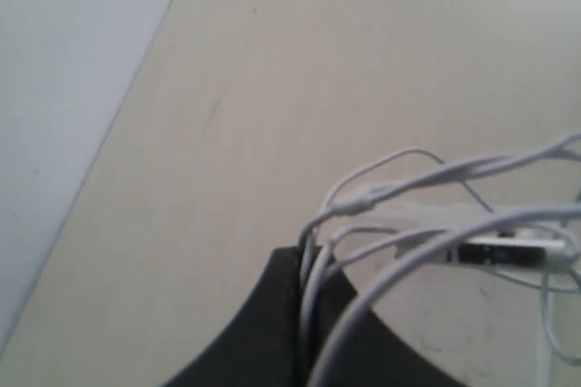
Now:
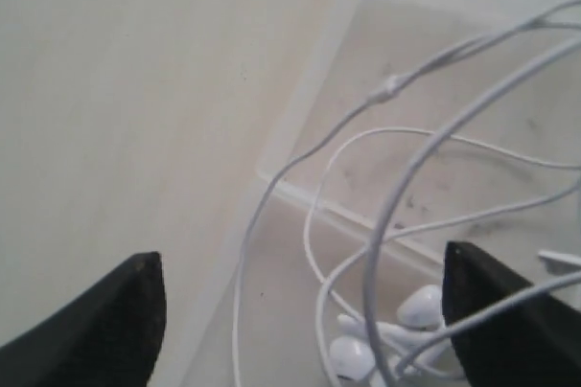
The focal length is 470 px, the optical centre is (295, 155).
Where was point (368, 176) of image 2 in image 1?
hidden
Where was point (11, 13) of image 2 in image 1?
[78, 266]
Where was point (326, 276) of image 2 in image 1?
out of view
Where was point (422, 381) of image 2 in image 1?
out of view
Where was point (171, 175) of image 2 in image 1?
hidden
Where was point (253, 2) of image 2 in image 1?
[265, 236]
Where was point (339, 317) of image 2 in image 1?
out of view
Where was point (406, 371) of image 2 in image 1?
out of view
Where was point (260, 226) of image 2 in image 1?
out of view
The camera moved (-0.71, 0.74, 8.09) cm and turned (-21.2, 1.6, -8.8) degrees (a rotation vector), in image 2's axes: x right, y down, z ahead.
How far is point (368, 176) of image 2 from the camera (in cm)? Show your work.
Same point in image 1: hidden, so can't triangulate
Depth by eye ~ 18.0 cm
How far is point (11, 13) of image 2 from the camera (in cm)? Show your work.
Same point in image 1: (78, 266)
Lens distortion: small
Corrected for the turn = (78, 266) rotated by (21.2, -1.6, 8.8) degrees = (62, 55)
Parallax in x = 62 - 11 = 51 px
Pixels from centre = 62 - 295 = -233 px
Depth = (focal length * move right - pixels from centre * move ahead) / parallax = (470 * (-0.71) - (-233) * 8.09) / 51 = (-333.7 - (-1884.97)) / 51 = 1551.27 / 51 = 30.4 cm
